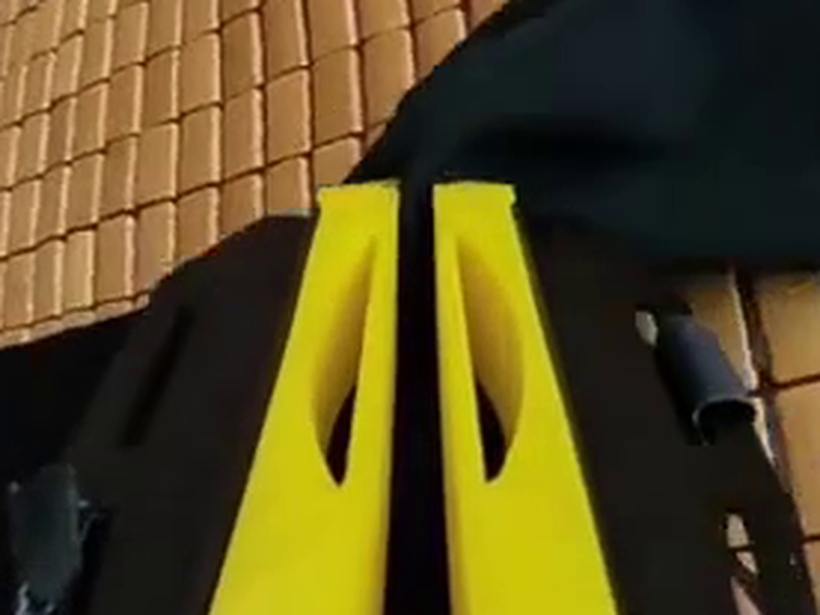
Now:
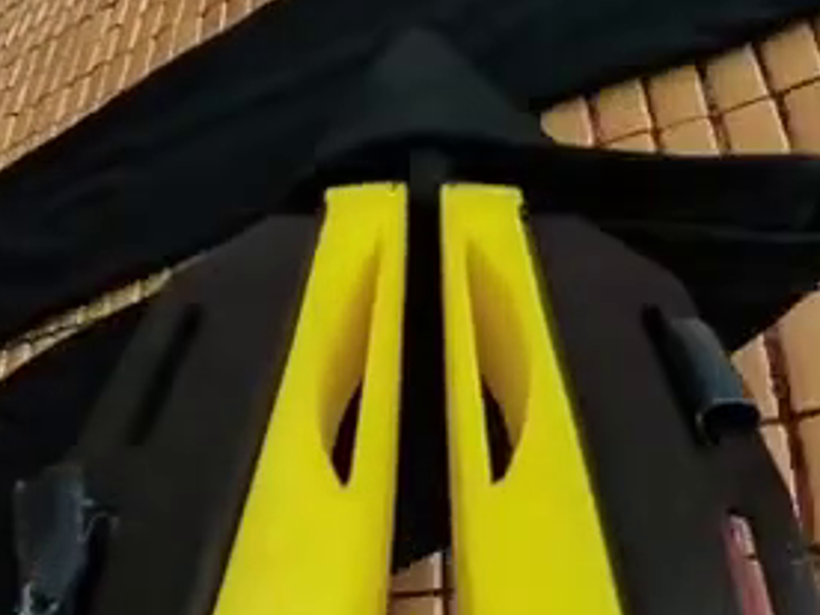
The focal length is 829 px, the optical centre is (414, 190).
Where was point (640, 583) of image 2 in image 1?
on the gripper
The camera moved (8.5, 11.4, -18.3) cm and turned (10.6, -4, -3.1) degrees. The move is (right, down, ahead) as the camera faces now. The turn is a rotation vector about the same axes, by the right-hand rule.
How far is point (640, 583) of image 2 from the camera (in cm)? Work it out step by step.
Match in image 1: it moves with the camera, so can't triangulate
Depth by eye ≈ 6.5 cm
